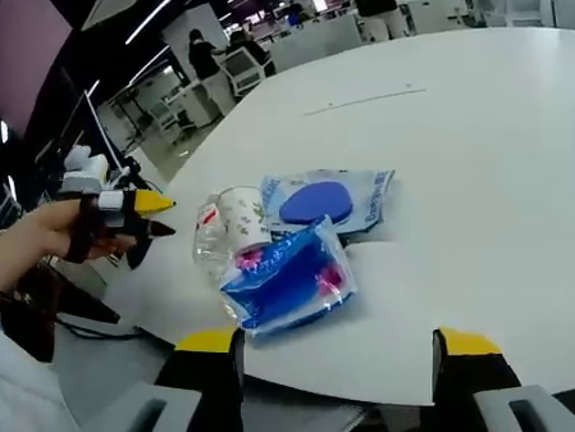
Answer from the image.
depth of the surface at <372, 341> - 22.2cm.
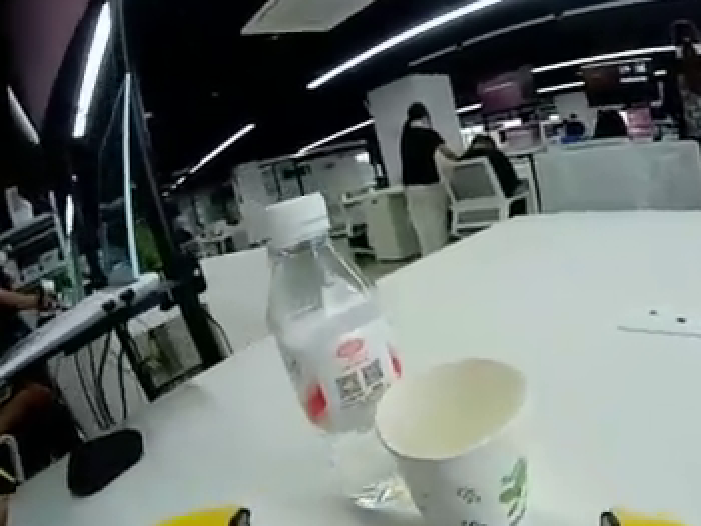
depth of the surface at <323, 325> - 19.4cm.
